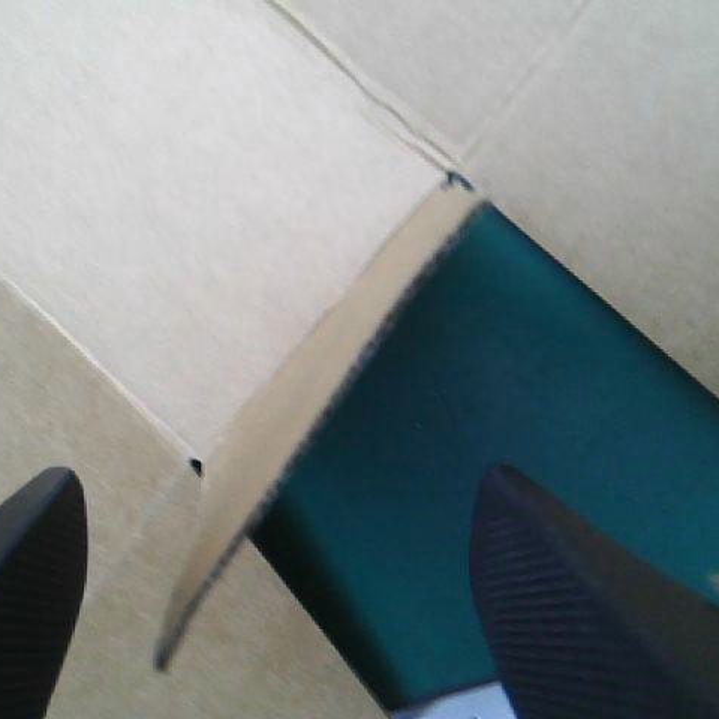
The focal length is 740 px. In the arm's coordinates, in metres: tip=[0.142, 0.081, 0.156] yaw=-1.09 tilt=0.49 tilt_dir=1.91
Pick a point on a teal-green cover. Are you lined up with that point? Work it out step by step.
Teal-green cover: pixel (504, 363)
Spot straight below the gripper: (406, 380)
Gap right in the image ≈ 0.023 m
Gap up in the image ≈ 0.009 m
Image right, in the arm's axes = (cos(yaw), sin(yaw)) = (cos(-1.09), sin(-1.09)) = (0.462, -0.887)
Image up, in the arm's axes = (-sin(yaw), cos(yaw)) = (0.887, 0.462)
Move = gap right × image right + gap up × image up = 0.023 × (0.462, -0.887) + 0.009 × (0.887, 0.462) = (0.019, -0.016) m
Target = tip + move = (0.142, 0.081) + (0.019, -0.016) = (0.161, 0.065) m
Distance to move = √(0.019² + (-0.016)²) = 0.025 m
Lined up (within 0.02 m)? 0.025 ≥ 0.02, so no
